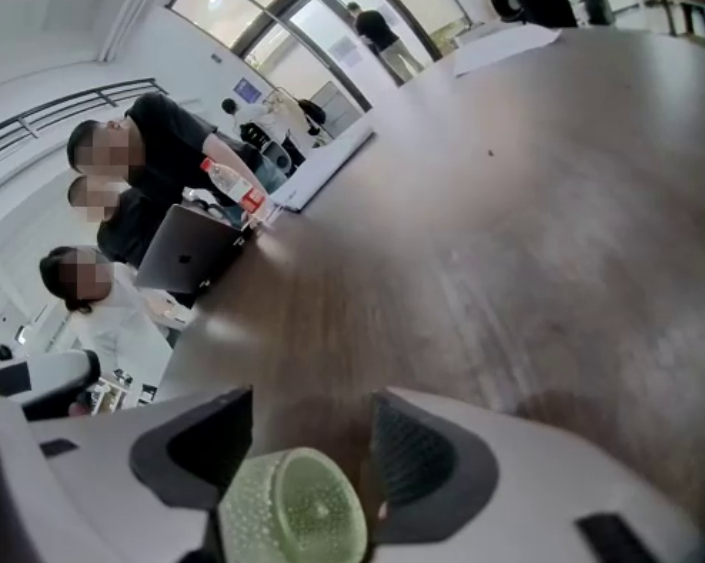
Estimate the distance between the camera and pixel (284, 257). Measure in mm.
298 millimetres

How much farther off is pixel (317, 278) than pixel (357, 463) in mm?
121 millimetres

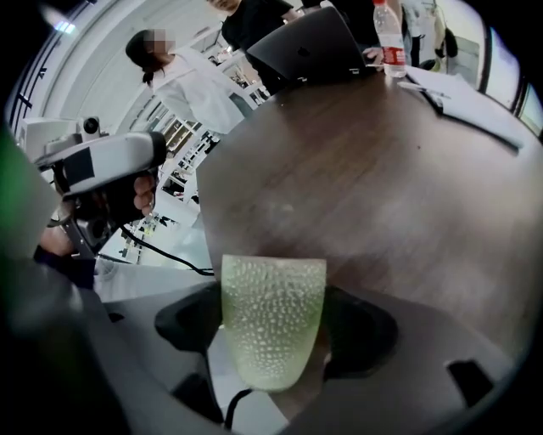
Estimate the distance between the camera and pixel (187, 145). Measure in mm.
1217 millimetres

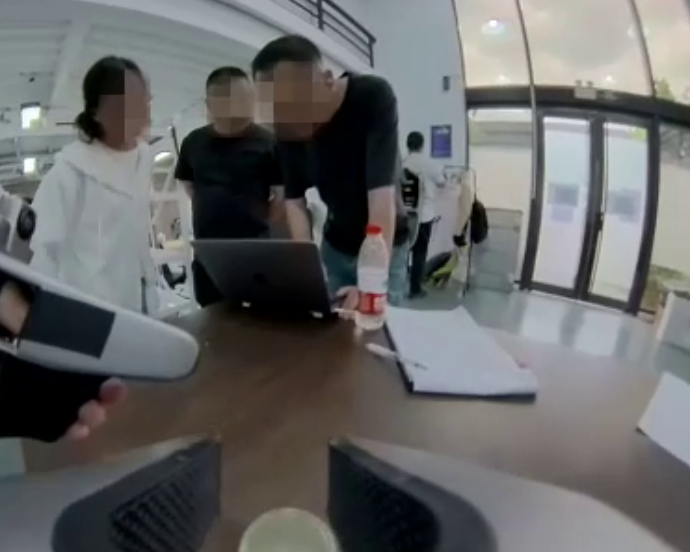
Estimate the distance between the camera and the laptop at pixel (266, 279). Measure in mm.
608 millimetres

